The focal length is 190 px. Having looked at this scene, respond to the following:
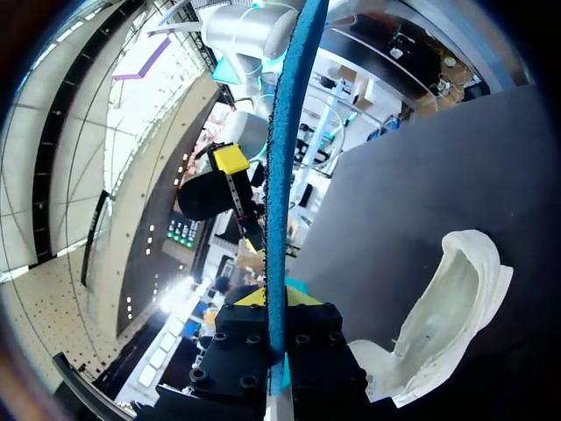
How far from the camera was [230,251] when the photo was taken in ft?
21.422

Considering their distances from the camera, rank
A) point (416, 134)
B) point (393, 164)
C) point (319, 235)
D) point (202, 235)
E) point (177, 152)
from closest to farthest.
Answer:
point (416, 134), point (393, 164), point (319, 235), point (177, 152), point (202, 235)

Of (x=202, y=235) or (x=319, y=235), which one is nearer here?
(x=319, y=235)

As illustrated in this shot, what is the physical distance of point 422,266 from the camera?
0.237m

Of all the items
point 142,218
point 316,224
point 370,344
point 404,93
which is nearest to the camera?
point 370,344

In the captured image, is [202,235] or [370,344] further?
[202,235]

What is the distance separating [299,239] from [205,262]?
537.2 centimetres

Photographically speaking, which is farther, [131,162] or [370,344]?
[131,162]

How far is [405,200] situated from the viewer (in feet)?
1.128

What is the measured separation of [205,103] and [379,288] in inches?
285.96

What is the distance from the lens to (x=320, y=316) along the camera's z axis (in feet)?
0.242

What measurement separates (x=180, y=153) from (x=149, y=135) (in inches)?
59.69

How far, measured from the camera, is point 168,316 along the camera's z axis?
5273 millimetres

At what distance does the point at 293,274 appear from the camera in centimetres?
96.2

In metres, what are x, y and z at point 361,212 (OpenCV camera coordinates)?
(0.253, -0.007, 0.529)

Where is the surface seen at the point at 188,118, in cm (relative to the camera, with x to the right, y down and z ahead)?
(-310.5, -331.8, 524.8)

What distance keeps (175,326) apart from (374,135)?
7.627 metres

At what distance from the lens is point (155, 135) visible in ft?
14.477

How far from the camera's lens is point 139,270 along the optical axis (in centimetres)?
521.3

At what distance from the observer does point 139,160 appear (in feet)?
14.044

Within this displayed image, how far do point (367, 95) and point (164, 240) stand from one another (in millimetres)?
7729

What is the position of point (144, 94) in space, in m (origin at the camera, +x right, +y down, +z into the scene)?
(-3.685, -3.302, 3.238)

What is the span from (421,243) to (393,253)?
0.248 ft
